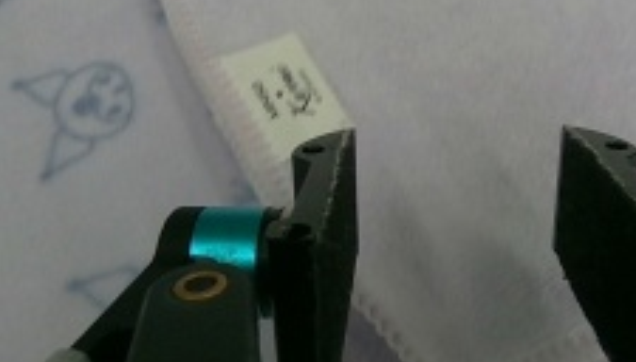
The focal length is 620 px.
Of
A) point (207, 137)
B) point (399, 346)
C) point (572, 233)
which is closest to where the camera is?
point (572, 233)

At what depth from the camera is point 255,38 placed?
18.4 centimetres

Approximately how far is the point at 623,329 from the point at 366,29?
0.403 feet

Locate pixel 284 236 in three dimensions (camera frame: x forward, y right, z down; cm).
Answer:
(7.7, -0.4, 0.7)

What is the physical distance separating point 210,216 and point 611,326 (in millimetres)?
57

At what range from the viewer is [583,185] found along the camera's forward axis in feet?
0.306

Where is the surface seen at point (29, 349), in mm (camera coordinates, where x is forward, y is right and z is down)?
(155, -67, 39)

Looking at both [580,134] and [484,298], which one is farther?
[484,298]

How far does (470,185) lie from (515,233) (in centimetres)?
1.7

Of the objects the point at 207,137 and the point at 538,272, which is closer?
the point at 538,272

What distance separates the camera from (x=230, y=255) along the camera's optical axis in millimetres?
81

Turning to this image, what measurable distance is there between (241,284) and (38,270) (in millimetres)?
110

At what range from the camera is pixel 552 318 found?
5.70 inches

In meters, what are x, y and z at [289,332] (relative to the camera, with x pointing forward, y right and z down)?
(0.078, -0.003, 0.019)

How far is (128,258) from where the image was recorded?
161mm

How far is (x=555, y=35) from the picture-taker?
0.173m

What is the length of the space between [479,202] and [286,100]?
0.198 ft

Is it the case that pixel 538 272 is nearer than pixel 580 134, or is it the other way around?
pixel 580 134

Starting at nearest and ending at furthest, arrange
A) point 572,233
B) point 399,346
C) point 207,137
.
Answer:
point 572,233 → point 399,346 → point 207,137

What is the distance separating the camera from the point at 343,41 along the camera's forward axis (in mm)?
180

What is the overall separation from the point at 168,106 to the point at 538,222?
0.105 meters

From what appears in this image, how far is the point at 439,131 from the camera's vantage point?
16.5 cm

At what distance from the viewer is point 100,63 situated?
0.183m
